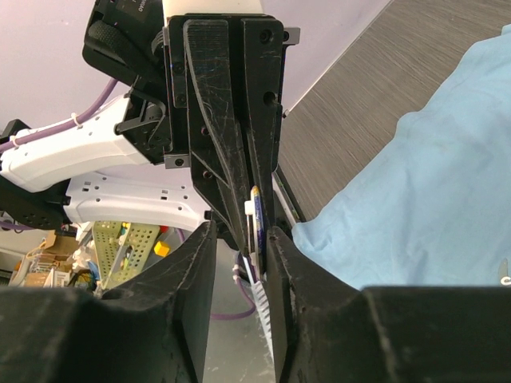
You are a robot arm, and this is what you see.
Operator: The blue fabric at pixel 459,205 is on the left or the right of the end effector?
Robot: For the blue fabric at pixel 459,205, it's right.
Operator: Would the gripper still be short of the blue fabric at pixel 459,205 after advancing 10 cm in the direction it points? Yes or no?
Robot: yes
